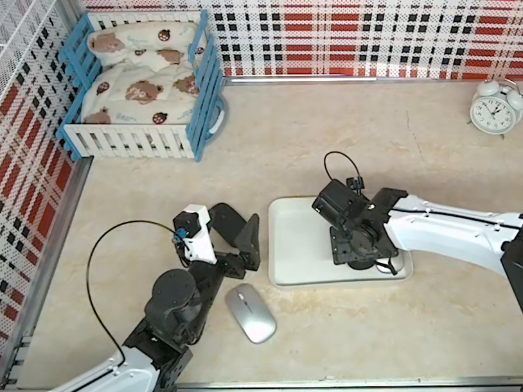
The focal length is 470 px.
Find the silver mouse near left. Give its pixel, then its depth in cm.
(257, 324), 86.4 cm
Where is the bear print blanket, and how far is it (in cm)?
(128, 92), 108.2 cm
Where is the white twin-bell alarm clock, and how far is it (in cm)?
(496, 109), 106.7 cm
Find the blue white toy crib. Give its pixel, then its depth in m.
(210, 115), 1.141 m
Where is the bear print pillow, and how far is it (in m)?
(168, 42), 1.092 m
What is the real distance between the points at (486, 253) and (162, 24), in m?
0.872
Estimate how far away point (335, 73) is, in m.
1.274
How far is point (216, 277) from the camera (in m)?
0.726
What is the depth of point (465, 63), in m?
1.252
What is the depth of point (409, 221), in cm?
61.0
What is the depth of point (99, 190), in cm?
102.5
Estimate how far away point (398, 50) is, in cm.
123.3
